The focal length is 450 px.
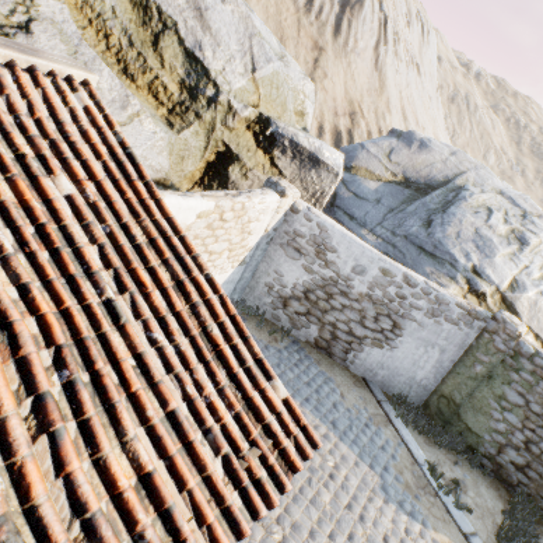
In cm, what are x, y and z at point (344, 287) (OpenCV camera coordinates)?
(179, 37, 1070)

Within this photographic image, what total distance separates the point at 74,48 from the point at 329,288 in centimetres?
727

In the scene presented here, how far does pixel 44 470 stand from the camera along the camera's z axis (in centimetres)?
235

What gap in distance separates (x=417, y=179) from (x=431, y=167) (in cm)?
109

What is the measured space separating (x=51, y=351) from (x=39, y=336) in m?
0.12

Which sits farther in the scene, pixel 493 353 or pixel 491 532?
pixel 493 353

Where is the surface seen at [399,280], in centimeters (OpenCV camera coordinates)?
(299, 20, 1027)

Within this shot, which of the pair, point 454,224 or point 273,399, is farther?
point 454,224

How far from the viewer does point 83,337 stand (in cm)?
285

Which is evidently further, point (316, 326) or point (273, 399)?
point (316, 326)

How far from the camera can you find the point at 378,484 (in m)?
8.39

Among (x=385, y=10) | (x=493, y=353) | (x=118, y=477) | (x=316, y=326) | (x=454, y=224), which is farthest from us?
(x=385, y=10)

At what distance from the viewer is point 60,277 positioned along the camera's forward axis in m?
3.04

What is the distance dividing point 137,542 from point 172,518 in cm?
22

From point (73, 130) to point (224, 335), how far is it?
7.42ft

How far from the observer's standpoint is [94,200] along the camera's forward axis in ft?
11.9

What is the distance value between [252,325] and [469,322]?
16.6 feet

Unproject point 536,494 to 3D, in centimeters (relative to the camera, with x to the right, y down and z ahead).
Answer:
(591, 494, 989)

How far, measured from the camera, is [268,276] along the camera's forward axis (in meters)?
11.2

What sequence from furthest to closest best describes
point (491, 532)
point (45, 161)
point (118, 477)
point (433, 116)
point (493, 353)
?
point (433, 116) > point (493, 353) > point (491, 532) > point (45, 161) > point (118, 477)

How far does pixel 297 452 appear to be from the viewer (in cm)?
363

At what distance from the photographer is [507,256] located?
1181 cm

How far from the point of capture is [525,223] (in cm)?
1363
